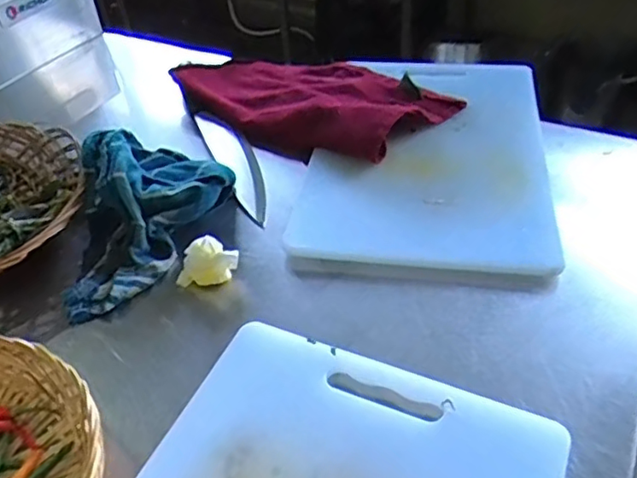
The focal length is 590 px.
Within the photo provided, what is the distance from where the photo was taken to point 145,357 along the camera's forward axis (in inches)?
17.07

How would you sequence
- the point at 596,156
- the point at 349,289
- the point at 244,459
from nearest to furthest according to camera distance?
the point at 244,459 < the point at 349,289 < the point at 596,156

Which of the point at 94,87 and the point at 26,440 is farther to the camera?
the point at 94,87

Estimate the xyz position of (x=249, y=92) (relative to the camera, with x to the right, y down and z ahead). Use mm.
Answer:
(-76, -161, 652)

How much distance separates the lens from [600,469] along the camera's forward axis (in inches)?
14.15

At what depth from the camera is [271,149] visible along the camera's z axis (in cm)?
60.6

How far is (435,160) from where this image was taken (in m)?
0.573

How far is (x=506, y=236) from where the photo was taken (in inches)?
19.20

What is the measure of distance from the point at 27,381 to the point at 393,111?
0.380 metres

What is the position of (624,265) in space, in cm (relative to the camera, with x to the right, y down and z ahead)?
(54.9, 4.7, 106.5)

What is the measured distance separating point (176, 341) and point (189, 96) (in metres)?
0.327

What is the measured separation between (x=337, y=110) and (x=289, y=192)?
0.314 ft

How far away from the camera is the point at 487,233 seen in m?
0.503

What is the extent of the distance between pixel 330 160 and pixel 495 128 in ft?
0.555

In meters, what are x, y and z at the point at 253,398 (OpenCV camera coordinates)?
(-0.042, 0.102, 0.382)

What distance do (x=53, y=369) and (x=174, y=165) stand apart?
0.712ft

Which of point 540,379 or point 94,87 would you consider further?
point 94,87

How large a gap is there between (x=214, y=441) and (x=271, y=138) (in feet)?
1.115

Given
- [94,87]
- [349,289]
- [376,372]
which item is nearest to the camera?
[376,372]

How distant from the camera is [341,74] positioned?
684 millimetres

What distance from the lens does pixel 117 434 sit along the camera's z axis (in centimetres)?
39.5

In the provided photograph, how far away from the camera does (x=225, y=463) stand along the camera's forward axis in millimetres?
353

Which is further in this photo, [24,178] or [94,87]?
[94,87]
